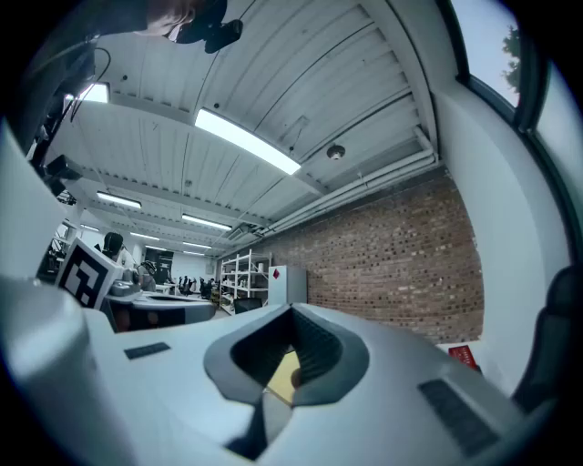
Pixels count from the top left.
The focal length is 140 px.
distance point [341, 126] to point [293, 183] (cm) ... 117.0
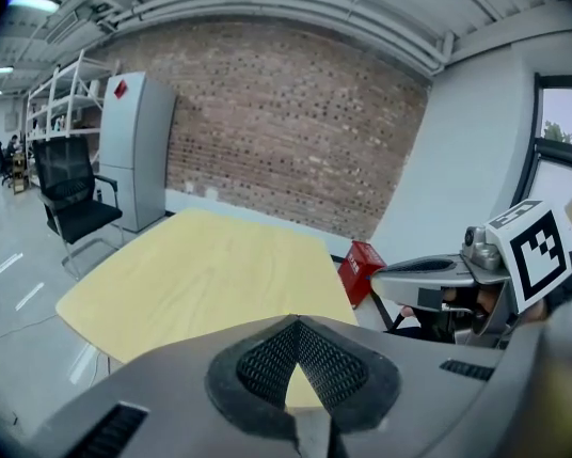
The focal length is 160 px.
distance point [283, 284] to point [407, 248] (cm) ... 140.1
